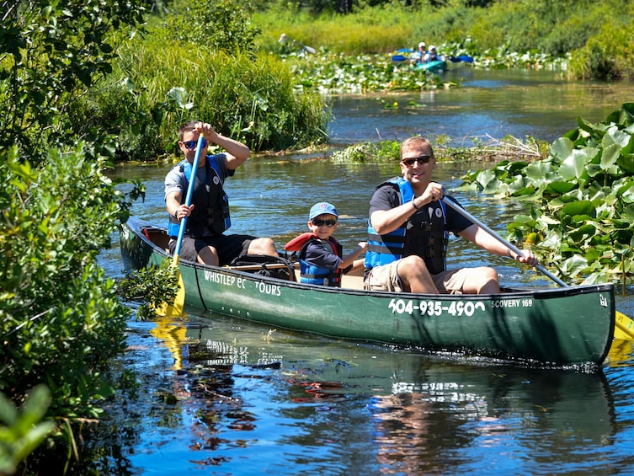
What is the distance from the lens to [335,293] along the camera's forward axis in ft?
42.2

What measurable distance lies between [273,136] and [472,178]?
24.7 feet

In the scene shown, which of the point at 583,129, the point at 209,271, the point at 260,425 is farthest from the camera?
the point at 583,129

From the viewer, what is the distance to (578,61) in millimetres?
50408

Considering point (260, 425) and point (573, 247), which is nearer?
point (260, 425)

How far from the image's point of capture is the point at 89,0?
11.5 metres

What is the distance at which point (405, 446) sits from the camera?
893cm

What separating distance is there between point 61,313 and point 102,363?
6.07 ft

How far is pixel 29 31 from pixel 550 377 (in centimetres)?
379

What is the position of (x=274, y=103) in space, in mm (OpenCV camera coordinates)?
(-704, -2252, 30695)

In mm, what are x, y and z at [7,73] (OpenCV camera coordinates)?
(-1922, -1019, 11408)

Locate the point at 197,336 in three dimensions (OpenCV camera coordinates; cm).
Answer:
(-89, 73, 1370)

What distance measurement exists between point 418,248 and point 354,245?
6790 mm

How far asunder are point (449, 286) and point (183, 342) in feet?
7.10

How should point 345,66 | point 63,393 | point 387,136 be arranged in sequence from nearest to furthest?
1. point 63,393
2. point 387,136
3. point 345,66

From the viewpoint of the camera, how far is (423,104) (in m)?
42.4

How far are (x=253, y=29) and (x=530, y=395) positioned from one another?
26.4 m

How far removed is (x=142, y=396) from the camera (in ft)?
34.1

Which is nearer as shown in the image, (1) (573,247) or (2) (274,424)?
(2) (274,424)

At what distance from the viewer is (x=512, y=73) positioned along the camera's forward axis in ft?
188

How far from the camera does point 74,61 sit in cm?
1149

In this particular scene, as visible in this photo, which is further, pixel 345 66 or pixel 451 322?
pixel 345 66

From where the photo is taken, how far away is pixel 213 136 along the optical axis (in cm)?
1481
